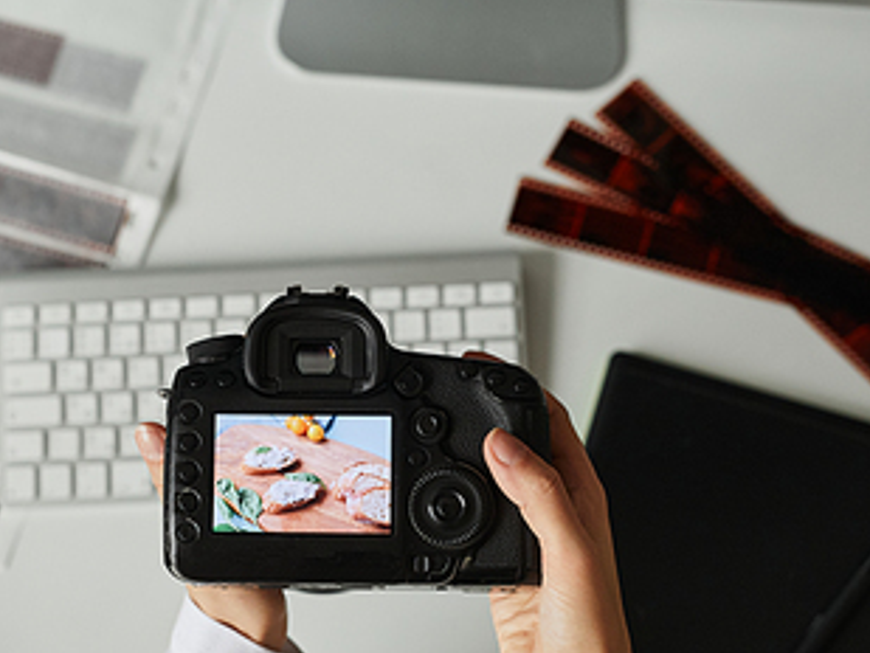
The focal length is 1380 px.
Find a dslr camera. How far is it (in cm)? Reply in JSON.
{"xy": [342, 457], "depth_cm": 55.4}
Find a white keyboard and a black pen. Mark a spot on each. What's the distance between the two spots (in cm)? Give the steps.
White keyboard: at (147, 333), depth ≈ 73.6 cm
Black pen: at (848, 600), depth ≈ 70.2 cm
Gap in the image plane ≈ 38.6 cm
Depth gap = 73.6 - 70.2 = 3.4 cm
Total distance = sqrt(gap in the image plane^2 + depth gap^2) = sqrt(38.6^2 + 3.4^2) = 38.7 cm
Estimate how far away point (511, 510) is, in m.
0.559
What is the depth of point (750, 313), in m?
0.750
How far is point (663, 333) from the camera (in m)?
0.750
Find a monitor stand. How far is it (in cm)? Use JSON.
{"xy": [454, 32], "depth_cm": 78.9}
